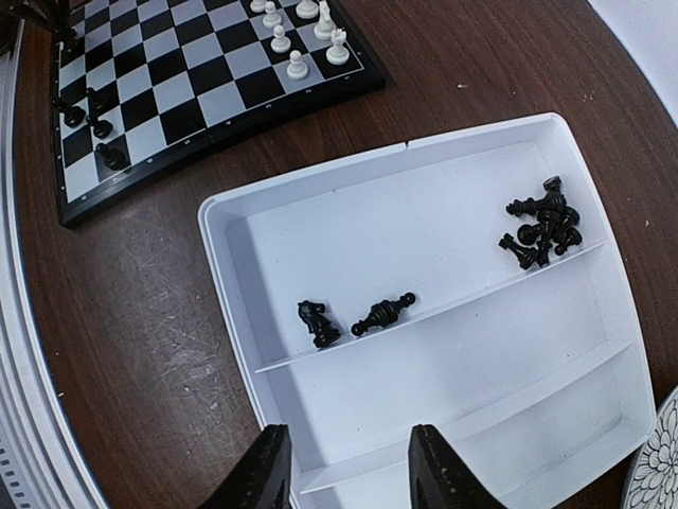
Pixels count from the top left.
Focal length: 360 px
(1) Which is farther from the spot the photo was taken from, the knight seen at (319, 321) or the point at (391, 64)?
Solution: point at (391, 64)
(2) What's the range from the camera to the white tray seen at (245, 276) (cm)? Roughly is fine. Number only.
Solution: 23
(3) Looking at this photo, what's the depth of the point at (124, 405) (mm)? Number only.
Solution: 213
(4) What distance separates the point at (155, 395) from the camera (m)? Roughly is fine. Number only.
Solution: 0.22
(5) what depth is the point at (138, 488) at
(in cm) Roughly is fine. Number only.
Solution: 20
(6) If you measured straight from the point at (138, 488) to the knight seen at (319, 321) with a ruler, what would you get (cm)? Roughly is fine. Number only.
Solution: 20
